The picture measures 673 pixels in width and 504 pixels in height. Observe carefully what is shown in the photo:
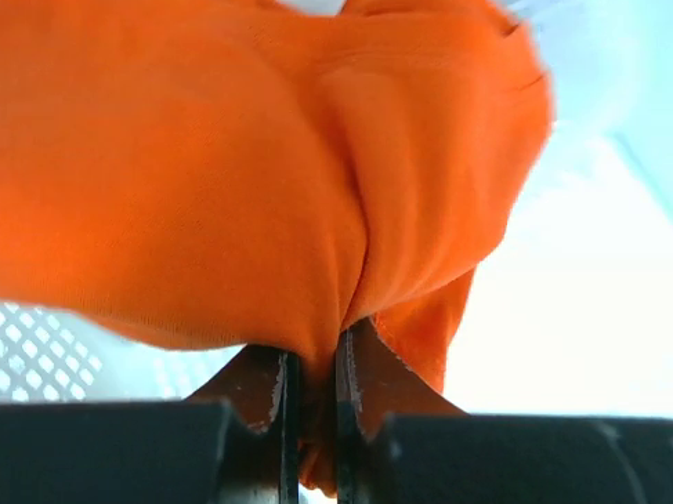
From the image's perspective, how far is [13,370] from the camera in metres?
0.296

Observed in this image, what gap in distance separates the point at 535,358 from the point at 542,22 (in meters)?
0.239

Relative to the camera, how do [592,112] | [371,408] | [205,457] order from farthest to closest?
[592,112], [371,408], [205,457]

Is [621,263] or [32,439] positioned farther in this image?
[621,263]

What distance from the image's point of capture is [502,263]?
0.384m

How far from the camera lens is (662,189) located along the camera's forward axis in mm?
408

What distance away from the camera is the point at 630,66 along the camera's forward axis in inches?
10.32

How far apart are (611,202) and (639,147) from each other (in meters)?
0.044

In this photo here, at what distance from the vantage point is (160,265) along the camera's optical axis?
0.113 m

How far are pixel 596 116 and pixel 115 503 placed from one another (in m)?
0.292

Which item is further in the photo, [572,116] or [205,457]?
[572,116]

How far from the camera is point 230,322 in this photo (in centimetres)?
10.6

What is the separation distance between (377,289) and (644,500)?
0.290 feet

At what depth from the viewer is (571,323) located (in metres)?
0.413

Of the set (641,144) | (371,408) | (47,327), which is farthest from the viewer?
(641,144)

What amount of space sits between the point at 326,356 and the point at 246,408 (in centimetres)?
2.7

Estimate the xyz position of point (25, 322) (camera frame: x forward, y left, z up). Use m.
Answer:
(0.295, 0.171, -0.039)

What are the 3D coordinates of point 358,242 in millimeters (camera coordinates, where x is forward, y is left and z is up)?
(118, -5, 2)

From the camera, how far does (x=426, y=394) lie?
81mm

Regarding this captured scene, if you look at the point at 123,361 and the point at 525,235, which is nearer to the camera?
the point at 123,361

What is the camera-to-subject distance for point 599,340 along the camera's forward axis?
0.424 metres

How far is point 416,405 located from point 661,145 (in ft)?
1.226

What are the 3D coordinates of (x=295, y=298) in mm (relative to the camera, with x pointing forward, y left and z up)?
(108, 8, -9)
